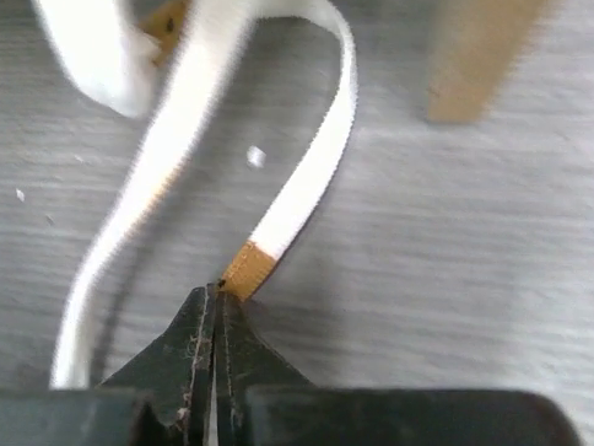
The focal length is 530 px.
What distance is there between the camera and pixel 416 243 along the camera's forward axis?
14.6cm

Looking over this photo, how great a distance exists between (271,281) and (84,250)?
2.41 inches

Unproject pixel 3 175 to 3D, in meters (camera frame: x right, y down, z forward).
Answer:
(-0.099, -0.016, 0.168)

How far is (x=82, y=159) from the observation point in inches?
6.44

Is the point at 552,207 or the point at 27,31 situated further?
the point at 27,31

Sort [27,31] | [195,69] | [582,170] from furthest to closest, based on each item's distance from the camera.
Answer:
[27,31]
[582,170]
[195,69]

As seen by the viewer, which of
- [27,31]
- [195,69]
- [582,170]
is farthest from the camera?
[27,31]

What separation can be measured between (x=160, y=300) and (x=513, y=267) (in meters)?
0.097

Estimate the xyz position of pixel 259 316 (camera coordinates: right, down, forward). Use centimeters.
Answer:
(-1.1, 2.7, 15.1)

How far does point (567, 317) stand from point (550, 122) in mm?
49

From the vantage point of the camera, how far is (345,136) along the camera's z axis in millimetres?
150

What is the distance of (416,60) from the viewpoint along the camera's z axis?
5.95 inches

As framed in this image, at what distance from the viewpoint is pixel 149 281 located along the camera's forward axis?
6.16 inches

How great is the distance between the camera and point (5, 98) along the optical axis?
0.170 m

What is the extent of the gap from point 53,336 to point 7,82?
8.7cm

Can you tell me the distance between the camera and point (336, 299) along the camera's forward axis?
0.148 meters

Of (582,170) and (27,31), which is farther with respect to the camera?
(27,31)

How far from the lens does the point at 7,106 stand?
17.0cm

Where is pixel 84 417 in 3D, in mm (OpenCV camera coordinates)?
(-14, 12, 32)

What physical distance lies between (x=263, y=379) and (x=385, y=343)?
6.6 cm

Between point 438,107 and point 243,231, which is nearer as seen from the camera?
point 438,107

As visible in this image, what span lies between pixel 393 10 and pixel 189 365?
0.373 ft

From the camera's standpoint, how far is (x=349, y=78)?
0.491ft
